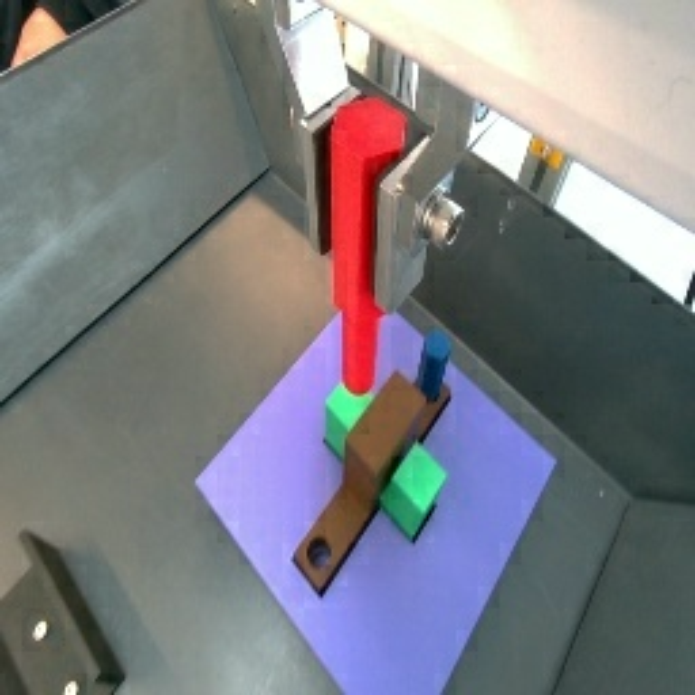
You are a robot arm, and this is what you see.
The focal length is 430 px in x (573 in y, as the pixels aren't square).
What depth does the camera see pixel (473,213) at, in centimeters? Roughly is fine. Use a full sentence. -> Along the camera's viewing axis, pixel (473,213) is 40 cm out.
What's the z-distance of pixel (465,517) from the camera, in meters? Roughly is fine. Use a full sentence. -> From the viewpoint of this photo, pixel (465,517) is 0.36 m away.
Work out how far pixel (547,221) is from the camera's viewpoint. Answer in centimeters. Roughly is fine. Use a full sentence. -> In this image, the depth of pixel (547,221) is roughly 36 cm.
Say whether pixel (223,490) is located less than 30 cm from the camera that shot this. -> no
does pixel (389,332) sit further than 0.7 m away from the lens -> no
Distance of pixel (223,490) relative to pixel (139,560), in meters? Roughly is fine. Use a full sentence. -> The Euclidean distance from pixel (139,560) to pixel (223,490) measures 0.11 m.
